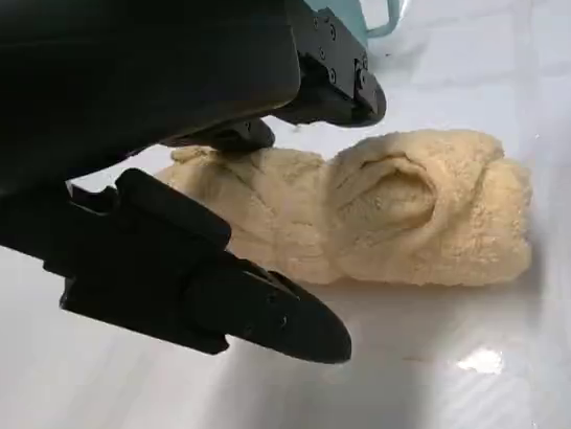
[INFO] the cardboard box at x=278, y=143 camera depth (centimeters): not in the image
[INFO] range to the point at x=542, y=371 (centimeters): 14.0
